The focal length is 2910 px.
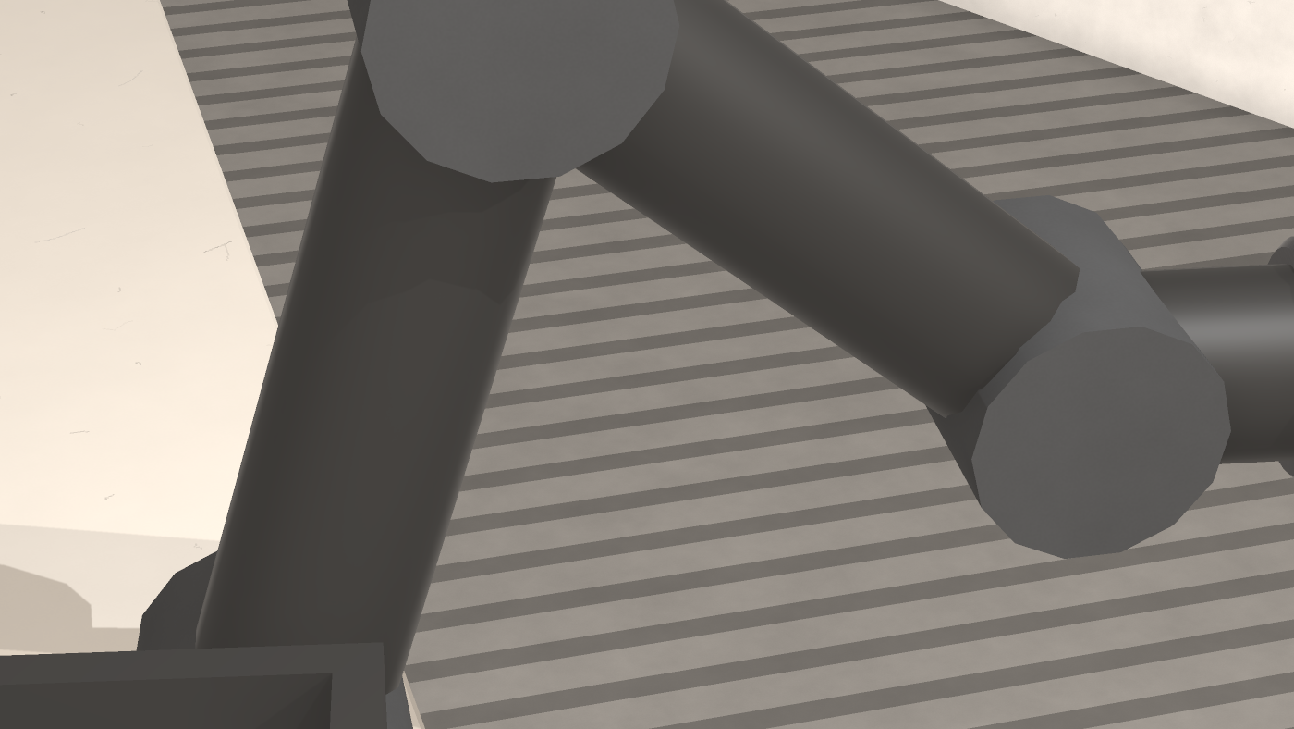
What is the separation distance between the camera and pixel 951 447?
853 mm

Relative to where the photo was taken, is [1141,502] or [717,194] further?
[1141,502]

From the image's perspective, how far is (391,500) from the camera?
770 millimetres

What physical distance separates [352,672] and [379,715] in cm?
2.0

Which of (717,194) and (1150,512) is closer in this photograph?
(717,194)

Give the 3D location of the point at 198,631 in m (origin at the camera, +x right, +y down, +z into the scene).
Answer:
(-0.126, 0.075, 0.817)

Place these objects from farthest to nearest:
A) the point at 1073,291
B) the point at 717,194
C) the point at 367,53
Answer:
the point at 1073,291 > the point at 717,194 > the point at 367,53

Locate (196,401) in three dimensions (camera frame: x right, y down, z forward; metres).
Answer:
(-0.182, 0.015, 1.176)

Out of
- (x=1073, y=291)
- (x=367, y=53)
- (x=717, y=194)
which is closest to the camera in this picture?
(x=367, y=53)

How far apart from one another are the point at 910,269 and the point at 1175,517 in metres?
0.122

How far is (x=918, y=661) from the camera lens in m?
2.055

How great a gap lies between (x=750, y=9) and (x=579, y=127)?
7.836 ft

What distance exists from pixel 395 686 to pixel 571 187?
190.4 cm

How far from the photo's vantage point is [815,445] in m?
2.309

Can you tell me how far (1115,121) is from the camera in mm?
2839

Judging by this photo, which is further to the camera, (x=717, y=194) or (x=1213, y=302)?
(x=1213, y=302)

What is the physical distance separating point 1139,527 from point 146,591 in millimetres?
390

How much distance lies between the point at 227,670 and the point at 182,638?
99mm

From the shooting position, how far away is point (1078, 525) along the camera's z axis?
84.0 centimetres

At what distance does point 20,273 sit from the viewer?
4.168 ft

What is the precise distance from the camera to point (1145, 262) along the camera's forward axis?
2.584 meters

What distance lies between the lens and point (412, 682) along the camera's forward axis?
2031 millimetres

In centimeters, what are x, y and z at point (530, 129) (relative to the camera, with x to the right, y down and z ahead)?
(-2.9, -5.7, 71.0)
